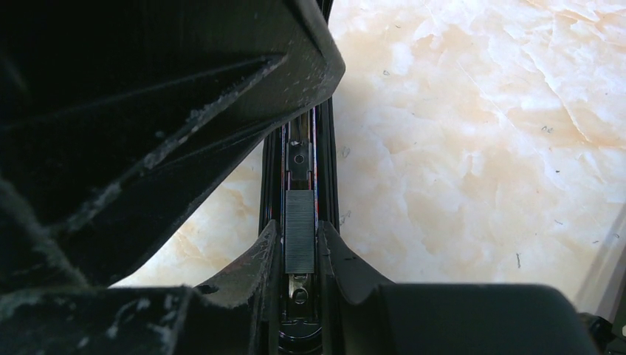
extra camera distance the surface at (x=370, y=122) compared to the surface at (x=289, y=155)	4.5 cm.
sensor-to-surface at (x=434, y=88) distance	19.6 cm.
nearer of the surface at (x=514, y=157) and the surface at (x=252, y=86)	The surface at (x=252, y=86).
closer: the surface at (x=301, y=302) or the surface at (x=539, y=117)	The surface at (x=301, y=302).
